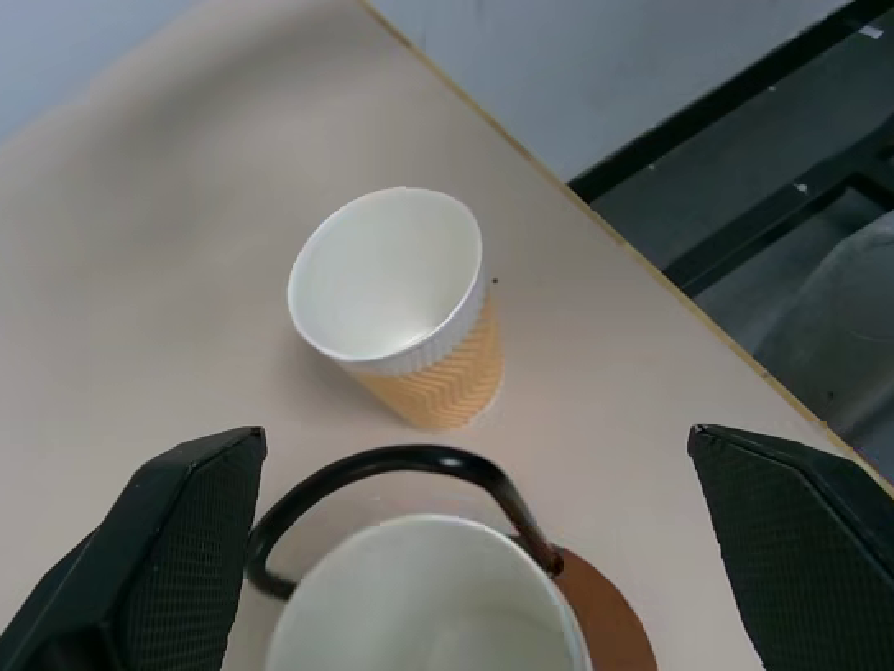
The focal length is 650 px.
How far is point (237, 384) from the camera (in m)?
0.328
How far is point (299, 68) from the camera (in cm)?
43.0
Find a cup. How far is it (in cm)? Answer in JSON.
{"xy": [390, 288], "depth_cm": 25.2}
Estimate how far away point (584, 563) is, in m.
0.231
